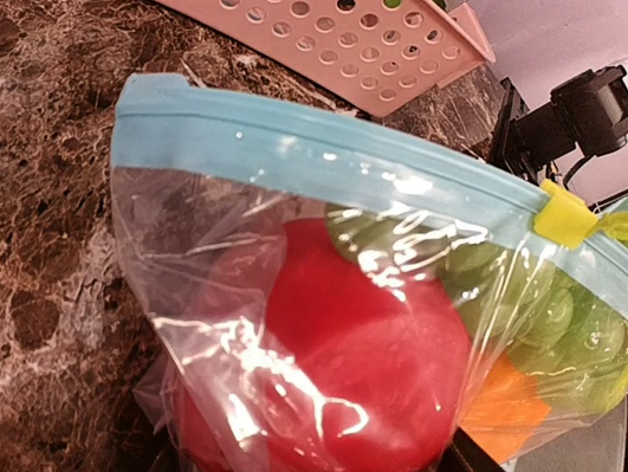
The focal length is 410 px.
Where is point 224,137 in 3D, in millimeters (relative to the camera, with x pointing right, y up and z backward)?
(-13, 14, -57)

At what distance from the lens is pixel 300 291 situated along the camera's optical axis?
0.07 metres

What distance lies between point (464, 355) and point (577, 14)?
0.65 meters

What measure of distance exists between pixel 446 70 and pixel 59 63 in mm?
186

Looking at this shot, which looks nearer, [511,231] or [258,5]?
[511,231]

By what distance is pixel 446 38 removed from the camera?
17.8 centimetres

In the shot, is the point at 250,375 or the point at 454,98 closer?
the point at 250,375

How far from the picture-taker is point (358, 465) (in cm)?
6.7

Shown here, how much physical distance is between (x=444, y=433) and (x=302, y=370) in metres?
0.03

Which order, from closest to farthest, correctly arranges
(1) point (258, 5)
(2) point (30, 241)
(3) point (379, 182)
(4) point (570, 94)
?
1. (3) point (379, 182)
2. (2) point (30, 241)
3. (1) point (258, 5)
4. (4) point (570, 94)

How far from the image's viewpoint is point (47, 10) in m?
0.13

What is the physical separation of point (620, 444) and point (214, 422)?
634 millimetres

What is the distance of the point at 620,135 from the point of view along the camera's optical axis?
1.057 ft

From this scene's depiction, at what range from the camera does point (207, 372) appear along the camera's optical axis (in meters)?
0.07

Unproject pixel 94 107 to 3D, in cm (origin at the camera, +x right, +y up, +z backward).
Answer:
(-8.2, 4.8, -13.1)

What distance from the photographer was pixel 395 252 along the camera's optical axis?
69mm

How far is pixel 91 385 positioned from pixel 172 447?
0.130ft

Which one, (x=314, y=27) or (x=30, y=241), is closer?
(x=30, y=241)

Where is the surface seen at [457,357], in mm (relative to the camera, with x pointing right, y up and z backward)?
(29, -24, -75)

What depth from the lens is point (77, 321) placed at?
10.5 centimetres

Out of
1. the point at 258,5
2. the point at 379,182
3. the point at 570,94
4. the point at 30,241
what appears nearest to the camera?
the point at 379,182

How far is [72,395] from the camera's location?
9.6 cm

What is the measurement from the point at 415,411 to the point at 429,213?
0.120 ft
